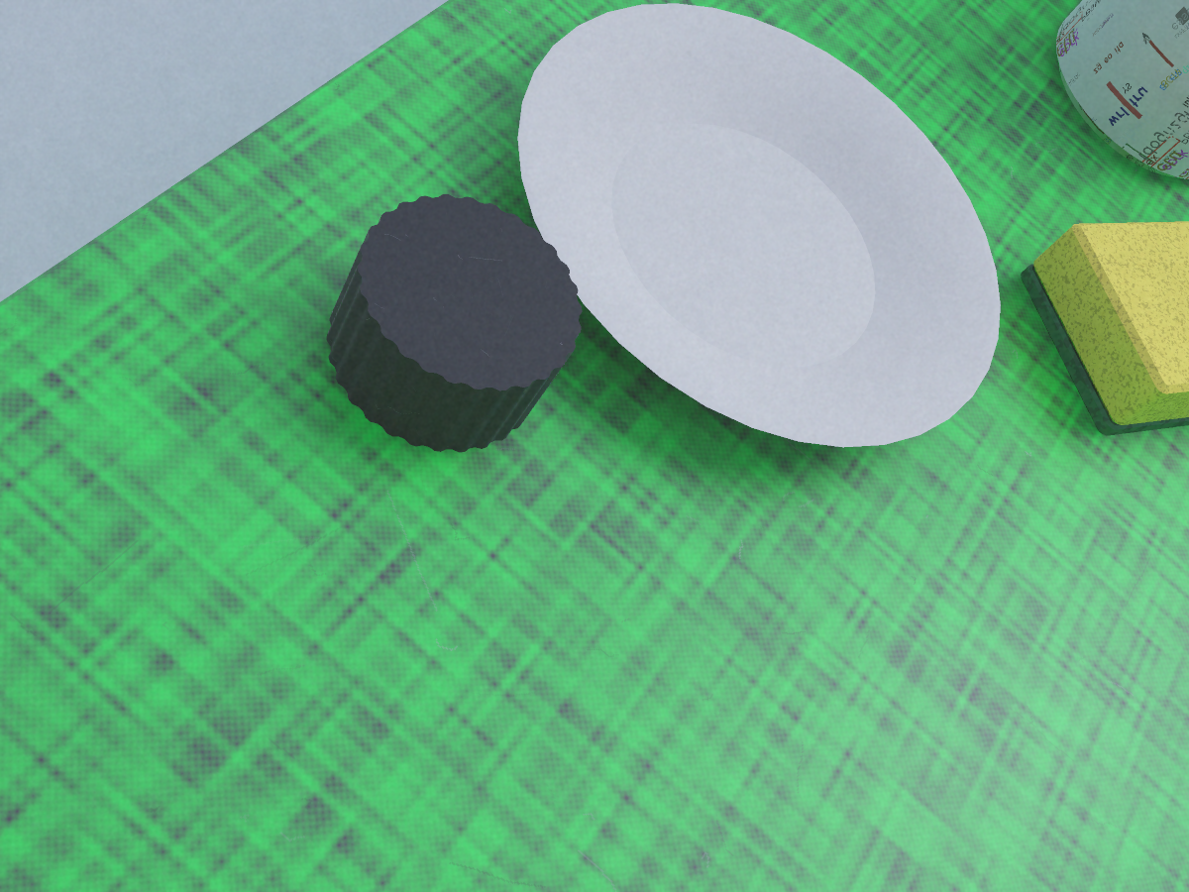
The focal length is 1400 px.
Does the cap located at (452,322) sit beyond the 840mm mark from the camera? (yes/no) Answer: no
Tell me if the surface at (772,872) is farther away than the plate located at (759,225). (yes/no) Answer: no
Estimate depth: the surface at (76,60). No need to be exact. Answer: Maybe 1180mm.
For this image, determine the depth of the surface at (889,269). No need to be exact. Answer: About 449mm.
What distance is the surface at (917,365) from the camera at? No need to be exact. Answer: 423mm or so.
quick q: the surface at (596,184) under 700mm from the cam? (yes/no) Answer: yes
